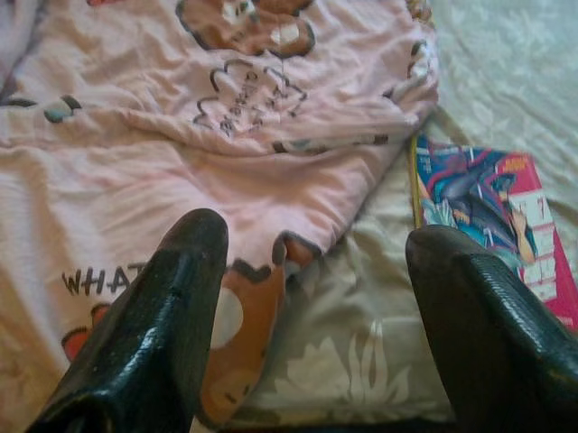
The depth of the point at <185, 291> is 65 millimeters.
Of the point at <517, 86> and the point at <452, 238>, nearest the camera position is the point at <452, 238>.
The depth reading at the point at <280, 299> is 274 millimeters.
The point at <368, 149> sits 369 millimeters from the camera.
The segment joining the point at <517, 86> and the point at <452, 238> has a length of 538 millimeters.
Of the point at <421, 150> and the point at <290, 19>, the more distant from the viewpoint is the point at <290, 19>.
